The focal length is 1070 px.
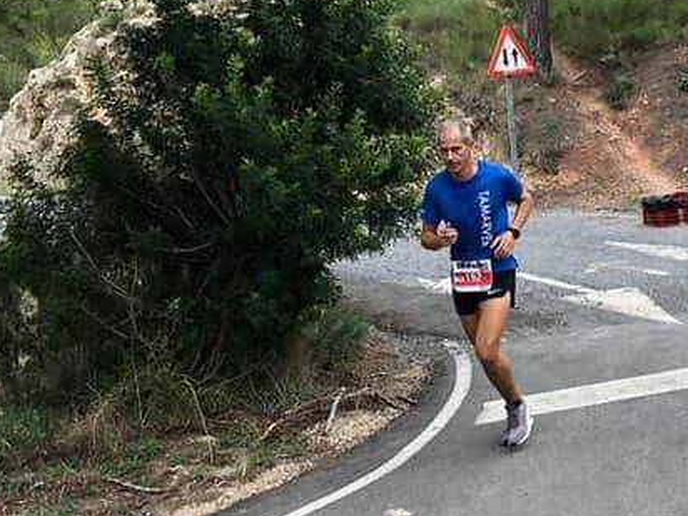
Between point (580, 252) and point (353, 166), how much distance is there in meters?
6.50

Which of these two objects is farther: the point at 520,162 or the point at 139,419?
the point at 520,162

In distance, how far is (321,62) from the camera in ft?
26.8

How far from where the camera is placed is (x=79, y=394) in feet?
28.1

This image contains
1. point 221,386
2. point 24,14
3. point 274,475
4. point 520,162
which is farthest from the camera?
point 520,162

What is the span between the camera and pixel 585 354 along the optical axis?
829cm

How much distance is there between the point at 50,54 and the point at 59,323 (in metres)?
31.3

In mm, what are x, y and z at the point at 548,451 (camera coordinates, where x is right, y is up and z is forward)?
(1178, -1113, 6127)

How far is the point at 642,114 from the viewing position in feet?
70.7

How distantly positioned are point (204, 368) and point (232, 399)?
36cm

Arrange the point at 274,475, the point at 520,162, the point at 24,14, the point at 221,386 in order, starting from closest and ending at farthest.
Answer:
the point at 274,475 → the point at 221,386 → the point at 24,14 → the point at 520,162

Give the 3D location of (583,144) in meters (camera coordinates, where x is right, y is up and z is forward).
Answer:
(4.78, 2.27, 20.94)

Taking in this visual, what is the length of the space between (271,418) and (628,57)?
712 inches

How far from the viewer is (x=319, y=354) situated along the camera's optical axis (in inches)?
339

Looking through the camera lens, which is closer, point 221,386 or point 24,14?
point 221,386

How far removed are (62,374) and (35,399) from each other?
405 mm

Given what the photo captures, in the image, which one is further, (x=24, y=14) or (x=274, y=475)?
(x=24, y=14)

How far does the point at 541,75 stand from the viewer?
22.8 meters

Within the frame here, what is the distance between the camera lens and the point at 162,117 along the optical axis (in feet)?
26.9

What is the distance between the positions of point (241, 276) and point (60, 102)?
21.4m

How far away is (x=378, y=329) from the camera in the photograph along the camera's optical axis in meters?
10.4

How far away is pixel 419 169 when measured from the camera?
8198mm

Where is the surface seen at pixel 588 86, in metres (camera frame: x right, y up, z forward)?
(5.37, 3.79, 23.00)
